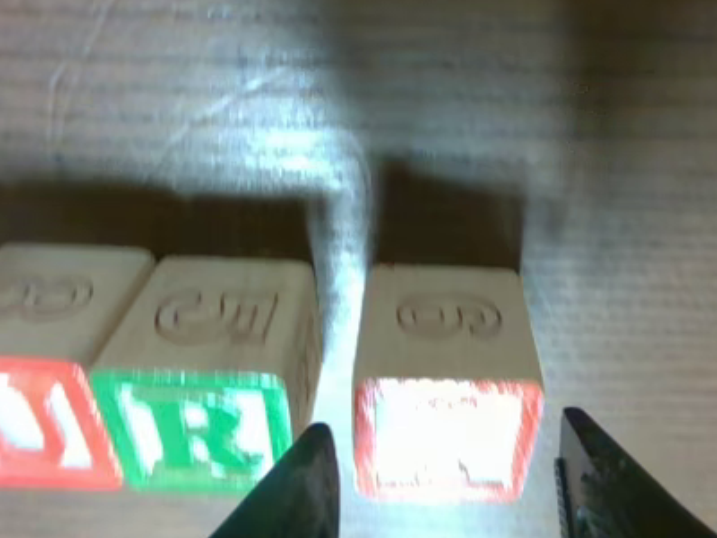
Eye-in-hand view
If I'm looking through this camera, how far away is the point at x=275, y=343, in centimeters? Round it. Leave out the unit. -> 10
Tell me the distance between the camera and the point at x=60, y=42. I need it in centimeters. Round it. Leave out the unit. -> 9
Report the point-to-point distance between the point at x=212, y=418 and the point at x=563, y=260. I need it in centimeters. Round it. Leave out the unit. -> 7
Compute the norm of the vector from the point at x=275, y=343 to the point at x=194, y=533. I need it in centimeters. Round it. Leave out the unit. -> 10
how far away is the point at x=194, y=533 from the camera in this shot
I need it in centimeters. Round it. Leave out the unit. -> 17
